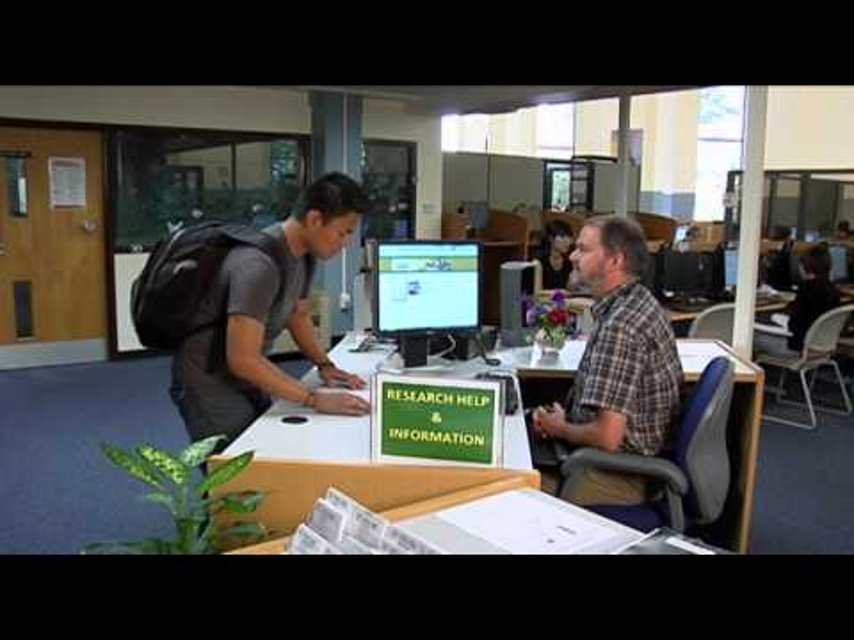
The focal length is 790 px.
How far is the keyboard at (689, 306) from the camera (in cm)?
520.3
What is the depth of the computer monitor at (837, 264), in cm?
643.0
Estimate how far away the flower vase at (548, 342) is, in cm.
294.1
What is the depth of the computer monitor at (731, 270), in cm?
558.6
